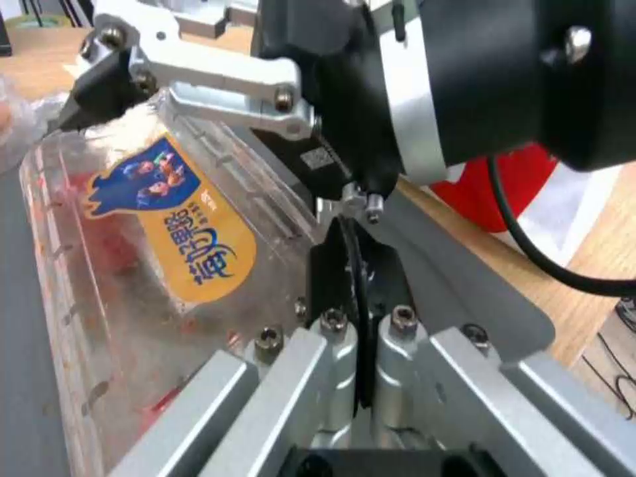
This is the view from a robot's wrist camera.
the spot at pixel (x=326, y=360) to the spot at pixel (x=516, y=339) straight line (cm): 15
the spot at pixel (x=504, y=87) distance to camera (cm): 10
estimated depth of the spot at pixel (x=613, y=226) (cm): 28
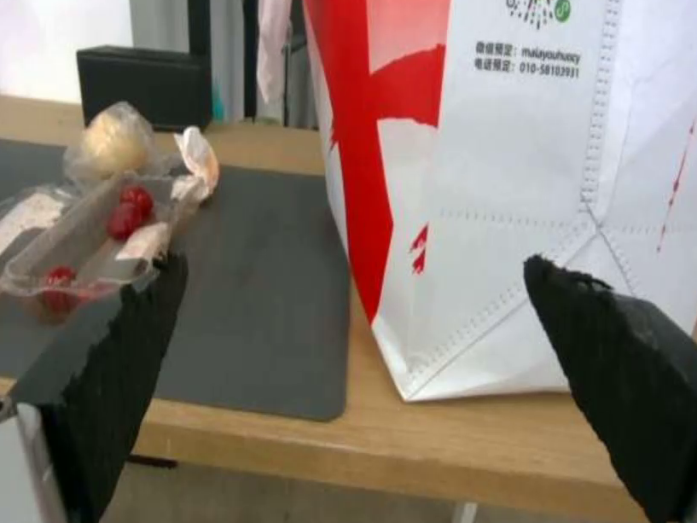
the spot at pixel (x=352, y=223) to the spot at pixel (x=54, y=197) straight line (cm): 32
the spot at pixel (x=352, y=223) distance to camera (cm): 29
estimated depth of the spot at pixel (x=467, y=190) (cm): 24
